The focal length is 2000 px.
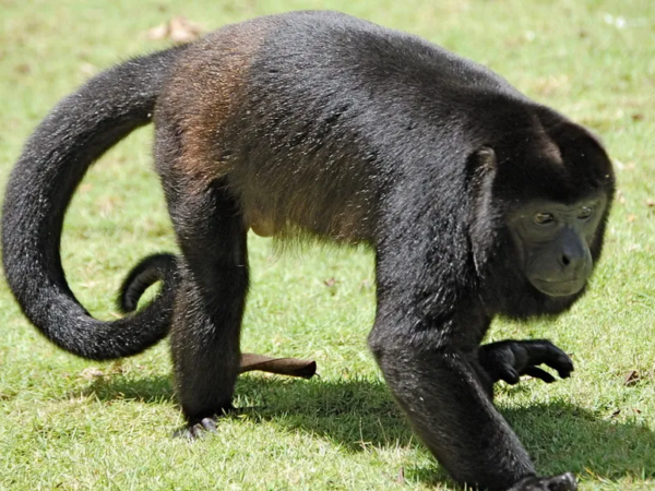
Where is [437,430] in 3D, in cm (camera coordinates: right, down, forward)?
(46, 77, 835)

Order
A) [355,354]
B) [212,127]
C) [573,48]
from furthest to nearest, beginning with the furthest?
1. [573,48]
2. [355,354]
3. [212,127]

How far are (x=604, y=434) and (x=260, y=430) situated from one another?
191cm

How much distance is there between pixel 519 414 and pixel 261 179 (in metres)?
1.73

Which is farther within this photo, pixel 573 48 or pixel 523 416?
pixel 573 48

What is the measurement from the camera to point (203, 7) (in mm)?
27578

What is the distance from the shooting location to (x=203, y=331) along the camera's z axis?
10.3m

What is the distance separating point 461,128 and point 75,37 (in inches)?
730

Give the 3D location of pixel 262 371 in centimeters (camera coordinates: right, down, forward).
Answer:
(-38, 74, 1175)

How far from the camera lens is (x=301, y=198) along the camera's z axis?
9812 millimetres

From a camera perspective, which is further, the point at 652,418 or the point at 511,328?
the point at 511,328

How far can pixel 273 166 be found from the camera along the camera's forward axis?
9727 millimetres

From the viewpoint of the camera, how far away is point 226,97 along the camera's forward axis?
9898mm

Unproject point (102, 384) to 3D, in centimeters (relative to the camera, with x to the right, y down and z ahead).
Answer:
(-131, 81, 1166)

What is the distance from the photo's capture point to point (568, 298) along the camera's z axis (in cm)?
915

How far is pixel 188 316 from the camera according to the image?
10312mm

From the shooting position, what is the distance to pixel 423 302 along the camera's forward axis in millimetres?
8320

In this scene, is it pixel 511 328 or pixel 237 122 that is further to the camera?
pixel 511 328

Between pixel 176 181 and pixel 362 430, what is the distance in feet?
5.20

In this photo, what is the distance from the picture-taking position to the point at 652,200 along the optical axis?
1480 cm

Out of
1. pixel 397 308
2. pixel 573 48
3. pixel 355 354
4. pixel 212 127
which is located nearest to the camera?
pixel 397 308

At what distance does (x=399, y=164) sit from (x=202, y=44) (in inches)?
79.5

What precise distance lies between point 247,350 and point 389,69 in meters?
3.35
